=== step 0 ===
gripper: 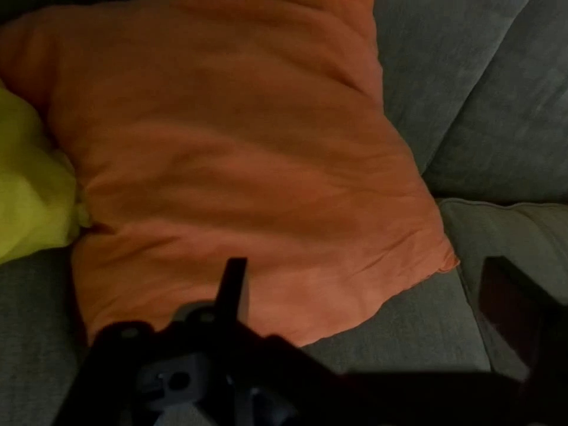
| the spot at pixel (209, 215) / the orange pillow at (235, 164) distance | 46 millimetres |
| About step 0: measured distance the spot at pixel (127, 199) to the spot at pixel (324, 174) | 165 millimetres |
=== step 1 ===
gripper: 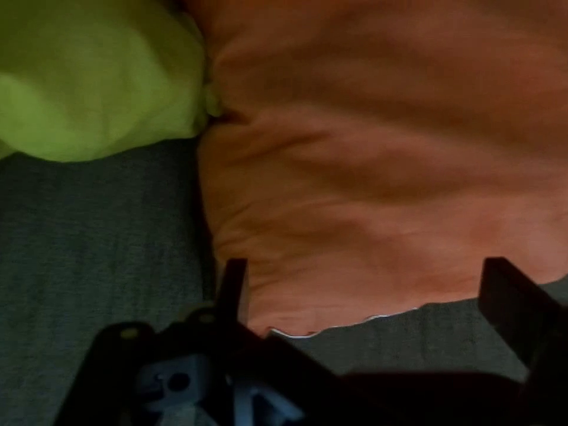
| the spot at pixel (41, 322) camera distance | 285 millimetres |
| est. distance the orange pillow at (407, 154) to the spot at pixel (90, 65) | 172 millimetres |
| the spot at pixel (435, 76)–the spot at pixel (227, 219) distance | 156 millimetres |
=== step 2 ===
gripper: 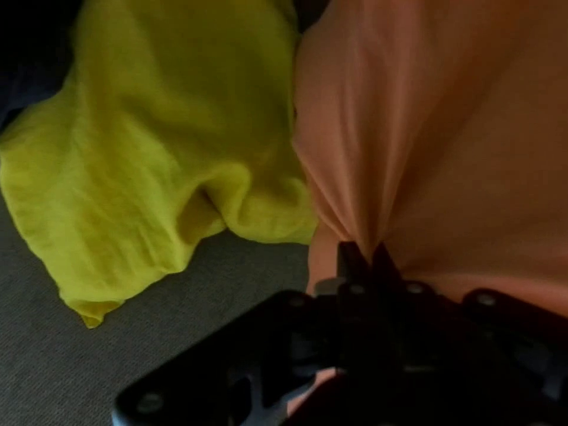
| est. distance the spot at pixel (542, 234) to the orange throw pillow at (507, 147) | 41 millimetres |
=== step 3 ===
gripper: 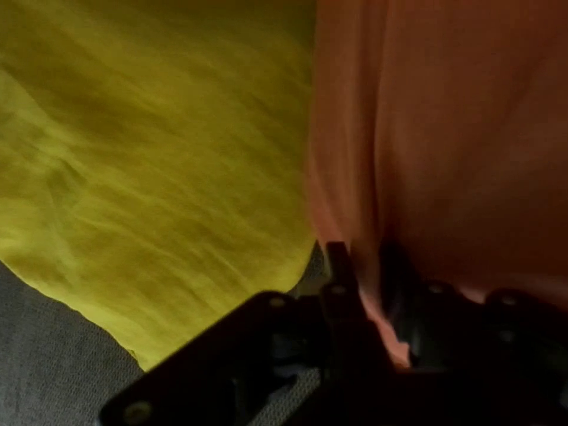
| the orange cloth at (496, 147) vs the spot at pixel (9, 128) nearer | The orange cloth at (496, 147) |
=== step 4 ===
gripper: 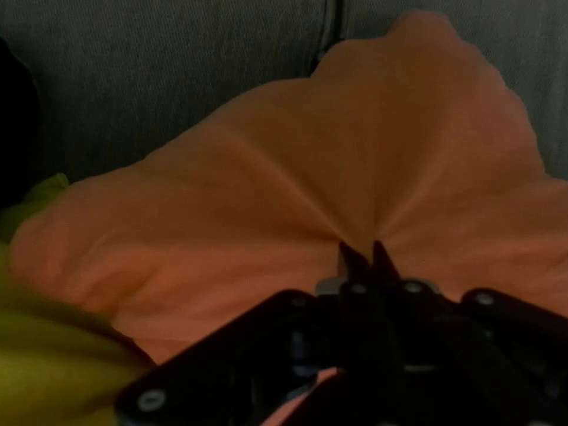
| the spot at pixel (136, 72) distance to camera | 421 millimetres |
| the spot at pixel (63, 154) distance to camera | 420 millimetres |
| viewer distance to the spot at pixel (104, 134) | 423 millimetres |
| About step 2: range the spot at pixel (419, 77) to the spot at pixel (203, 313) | 319 millimetres |
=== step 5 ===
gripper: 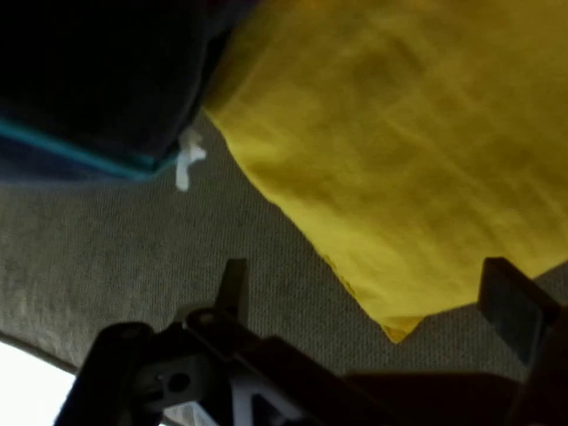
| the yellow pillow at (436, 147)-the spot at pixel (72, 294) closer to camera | The yellow pillow at (436, 147) |
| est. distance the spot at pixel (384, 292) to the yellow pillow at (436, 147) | 80 millimetres |
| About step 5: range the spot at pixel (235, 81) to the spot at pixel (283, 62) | 21 millimetres |
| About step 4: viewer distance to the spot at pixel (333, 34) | 436 millimetres |
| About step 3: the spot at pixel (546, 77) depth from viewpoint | 154 millimetres |
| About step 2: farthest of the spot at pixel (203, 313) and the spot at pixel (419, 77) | The spot at pixel (203, 313) |
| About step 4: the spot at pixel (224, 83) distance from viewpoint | 426 millimetres |
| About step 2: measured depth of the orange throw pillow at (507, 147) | 193 millimetres |
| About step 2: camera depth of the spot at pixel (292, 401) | 116 millimetres |
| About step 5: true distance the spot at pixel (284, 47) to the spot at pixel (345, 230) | 85 millimetres |
